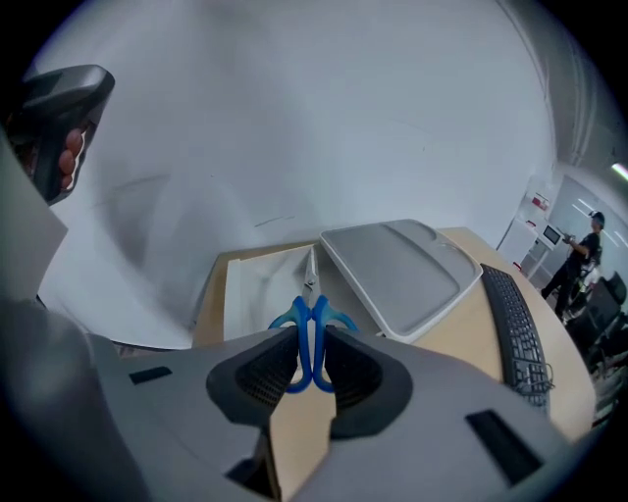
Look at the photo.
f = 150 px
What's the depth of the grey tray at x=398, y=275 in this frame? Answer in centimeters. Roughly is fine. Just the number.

18

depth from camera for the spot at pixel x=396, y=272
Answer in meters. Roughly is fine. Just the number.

0.18

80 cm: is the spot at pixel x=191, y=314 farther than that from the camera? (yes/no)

no

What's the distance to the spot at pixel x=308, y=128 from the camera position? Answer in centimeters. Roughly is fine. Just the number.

23

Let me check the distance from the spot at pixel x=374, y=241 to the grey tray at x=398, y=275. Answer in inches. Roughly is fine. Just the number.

3

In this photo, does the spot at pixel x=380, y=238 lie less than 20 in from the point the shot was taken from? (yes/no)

yes

